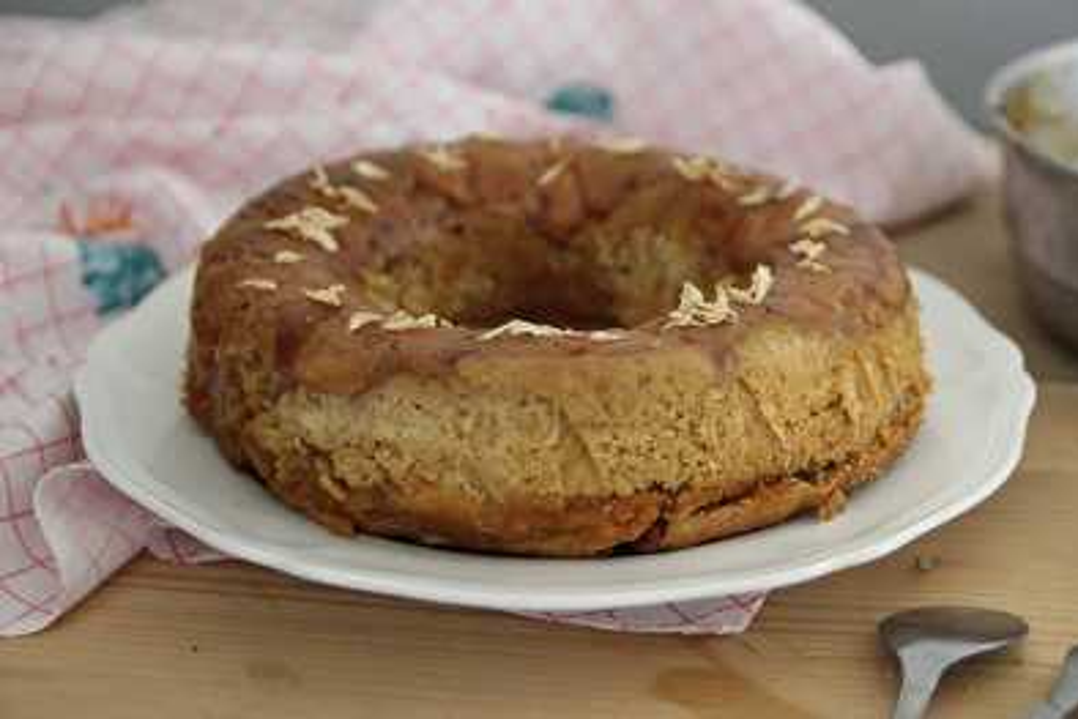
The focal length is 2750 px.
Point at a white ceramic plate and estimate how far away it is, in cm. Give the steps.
Pixel: (529, 583)
Edge pixels: (94, 460), (1005, 477)
Apparent size = √((1005 - 94)² + (477 - 460)²) = 911 px
True size ≈ 28.5 cm
Distance = focal length · true size / apparent size = 2750 · 28.5 / 911 = 86.0 cm
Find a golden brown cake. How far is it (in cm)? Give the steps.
Pixel: (554, 345)
Edge pixels: (192, 334), (920, 356)
Apparent size = √((920 - 192)² + (356 - 334)²) = 728 px
True size ≈ 22.5 cm
Distance = focal length · true size / apparent size = 2750 · 22.5 / 728 = 85.0 cm
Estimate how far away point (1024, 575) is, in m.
0.876
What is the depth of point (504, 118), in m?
1.169
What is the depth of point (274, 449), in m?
0.840
